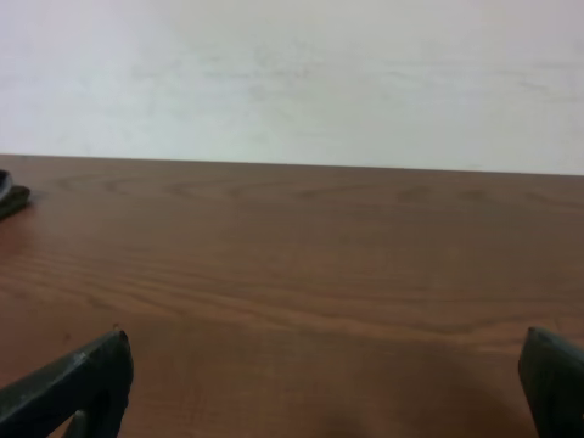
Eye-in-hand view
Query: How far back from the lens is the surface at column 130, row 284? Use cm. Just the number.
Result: 40.3
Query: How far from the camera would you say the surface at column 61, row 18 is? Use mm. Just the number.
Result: 619
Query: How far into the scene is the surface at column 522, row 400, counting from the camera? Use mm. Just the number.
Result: 254
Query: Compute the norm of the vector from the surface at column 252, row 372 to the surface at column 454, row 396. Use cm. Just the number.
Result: 14.5
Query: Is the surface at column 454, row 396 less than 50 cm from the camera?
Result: Yes.
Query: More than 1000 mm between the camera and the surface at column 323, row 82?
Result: No.
